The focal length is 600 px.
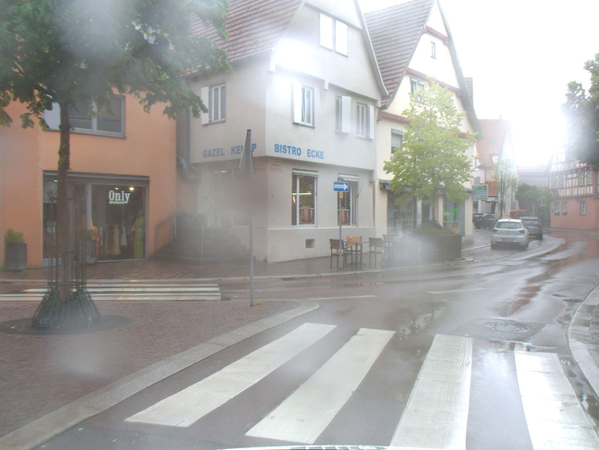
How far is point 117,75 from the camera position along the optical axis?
857cm

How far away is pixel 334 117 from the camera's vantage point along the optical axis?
23347mm

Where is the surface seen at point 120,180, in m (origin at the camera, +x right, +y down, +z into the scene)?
(-6.21, -1.45, 21.02)

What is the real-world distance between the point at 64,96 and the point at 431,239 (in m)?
16.7

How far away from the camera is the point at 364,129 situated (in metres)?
25.4

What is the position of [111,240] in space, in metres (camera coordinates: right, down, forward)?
(-6.99, 0.53, 22.50)

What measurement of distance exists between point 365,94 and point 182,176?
8.11 meters

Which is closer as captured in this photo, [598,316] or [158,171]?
[598,316]

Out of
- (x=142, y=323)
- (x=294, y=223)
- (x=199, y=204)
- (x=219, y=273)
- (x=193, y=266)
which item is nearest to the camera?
(x=142, y=323)

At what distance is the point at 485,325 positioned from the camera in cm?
936

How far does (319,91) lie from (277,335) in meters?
15.6

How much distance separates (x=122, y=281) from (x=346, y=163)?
1098cm

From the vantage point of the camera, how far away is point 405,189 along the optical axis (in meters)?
23.6

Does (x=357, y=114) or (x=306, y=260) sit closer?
(x=306, y=260)

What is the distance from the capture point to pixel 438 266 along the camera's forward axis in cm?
2085

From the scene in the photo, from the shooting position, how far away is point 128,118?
21.1 meters

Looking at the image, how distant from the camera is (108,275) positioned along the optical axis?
1672 centimetres

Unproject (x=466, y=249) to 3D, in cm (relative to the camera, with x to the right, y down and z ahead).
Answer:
(786, 110, 2840)

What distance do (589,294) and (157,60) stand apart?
32.6 feet

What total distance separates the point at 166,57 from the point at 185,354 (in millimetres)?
3799

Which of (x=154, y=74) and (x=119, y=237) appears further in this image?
(x=119, y=237)

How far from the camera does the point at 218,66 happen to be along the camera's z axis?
9158mm

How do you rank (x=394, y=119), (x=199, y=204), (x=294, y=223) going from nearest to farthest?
(x=199, y=204) < (x=294, y=223) < (x=394, y=119)
